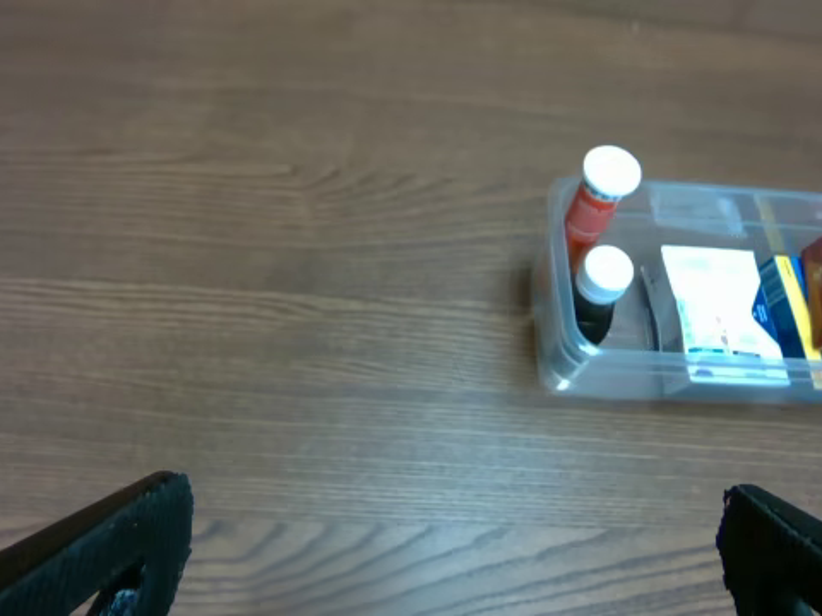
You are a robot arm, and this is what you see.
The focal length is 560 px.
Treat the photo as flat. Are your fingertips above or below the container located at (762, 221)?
Below.
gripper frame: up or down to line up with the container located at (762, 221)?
down
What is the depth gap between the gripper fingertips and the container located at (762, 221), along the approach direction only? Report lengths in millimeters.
329
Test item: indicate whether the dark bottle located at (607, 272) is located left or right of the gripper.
right
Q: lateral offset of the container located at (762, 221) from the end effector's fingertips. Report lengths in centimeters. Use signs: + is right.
23.0
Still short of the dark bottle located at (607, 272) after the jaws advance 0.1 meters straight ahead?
Yep.
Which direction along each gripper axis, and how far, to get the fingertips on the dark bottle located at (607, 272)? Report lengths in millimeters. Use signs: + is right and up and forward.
[88, -50, 226]
